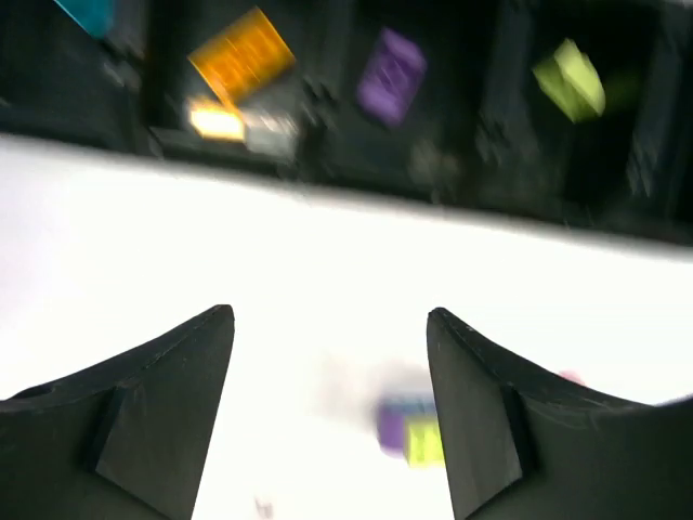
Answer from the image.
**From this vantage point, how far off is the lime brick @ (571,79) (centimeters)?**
It's 34.0cm away.

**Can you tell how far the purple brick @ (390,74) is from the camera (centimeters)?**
32.6cm from the camera.

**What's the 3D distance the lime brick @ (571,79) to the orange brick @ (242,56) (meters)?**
It's about 0.263m.

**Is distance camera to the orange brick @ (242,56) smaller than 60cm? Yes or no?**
yes

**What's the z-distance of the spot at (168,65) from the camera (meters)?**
0.311m or so.

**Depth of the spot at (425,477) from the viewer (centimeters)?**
Depth: 39.4cm.

